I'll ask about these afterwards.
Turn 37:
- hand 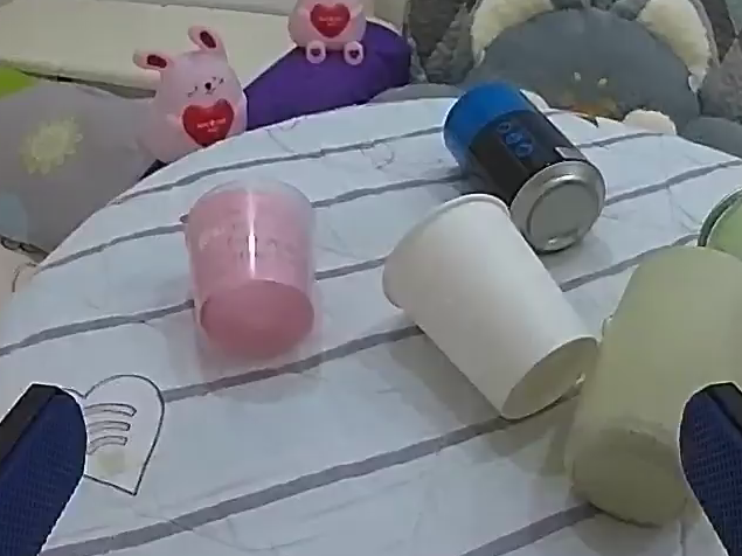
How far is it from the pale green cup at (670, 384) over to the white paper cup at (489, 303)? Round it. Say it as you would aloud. Nine centimetres.
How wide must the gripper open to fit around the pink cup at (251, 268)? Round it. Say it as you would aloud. Six centimetres.
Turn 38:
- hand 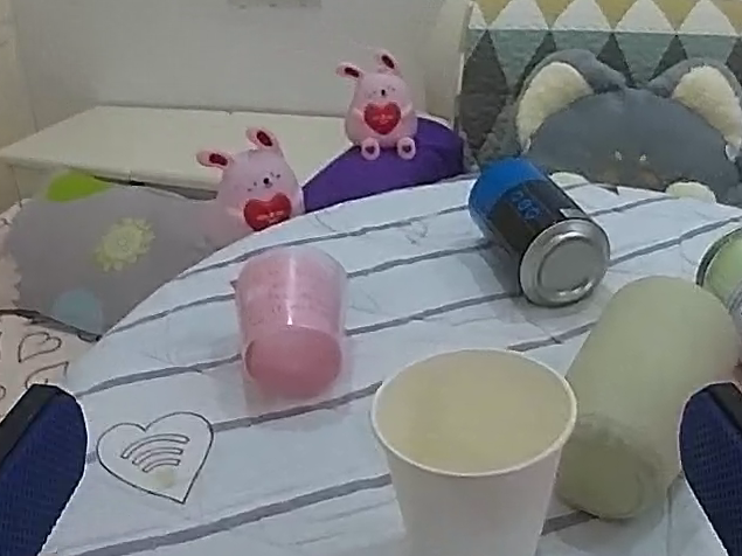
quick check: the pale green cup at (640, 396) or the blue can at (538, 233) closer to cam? The pale green cup.
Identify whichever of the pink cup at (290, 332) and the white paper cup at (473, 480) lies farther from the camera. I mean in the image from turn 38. The pink cup.
